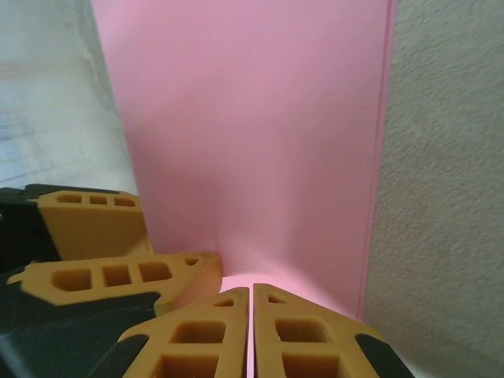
Question: what in-plane offset gets the end effector aligned with the pink sheet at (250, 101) in the wrist cam view
Answer: left by 1 mm, then up by 54 mm

Question: Where along the depth axis is the pink sheet, counting from the camera?
Answer: 92 mm

